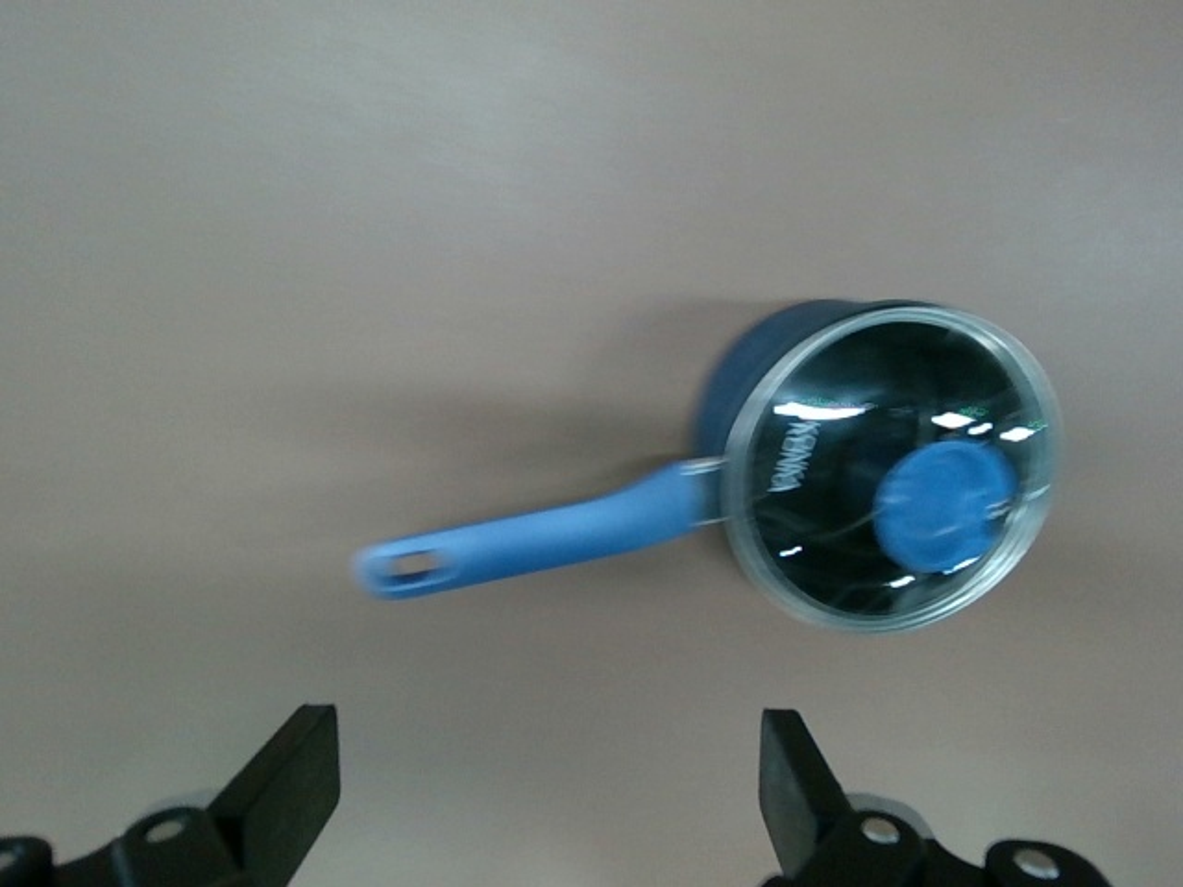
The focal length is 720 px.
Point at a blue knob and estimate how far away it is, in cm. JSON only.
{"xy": [943, 498], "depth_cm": 32.1}
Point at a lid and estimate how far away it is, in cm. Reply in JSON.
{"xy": [893, 448], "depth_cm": 33.8}
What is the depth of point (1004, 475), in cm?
32.3
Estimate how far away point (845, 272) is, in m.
0.418
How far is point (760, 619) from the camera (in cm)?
47.8
